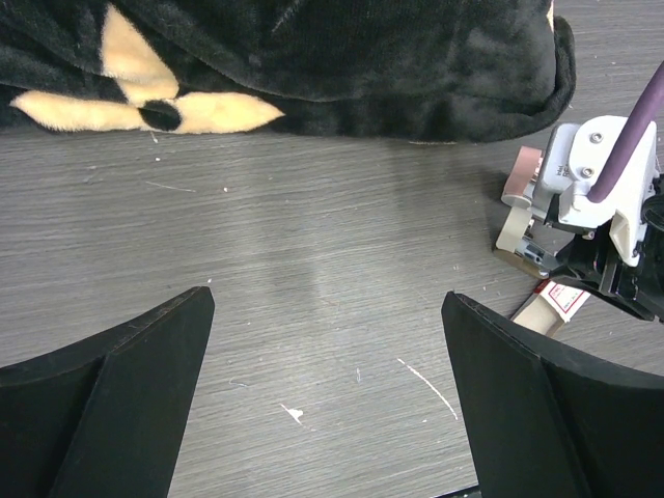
what is distance of pixel x=164, y=226 to the camera
=> It's 0.313 meters away.
need distance pixel x=527, y=64 to pixel x=47, y=204
=> Around 0.360 meters.
What's the length of the vector from pixel x=531, y=105 to pixel x=237, y=342?
=> My estimate is 0.297 meters.
What's the depth to pixel x=440, y=218?
=> Close to 0.360 meters.
Which of pixel x=361, y=324 and pixel x=527, y=64 is at the greater distance from the camera?
=> Pixel x=361, y=324 lies farther out.
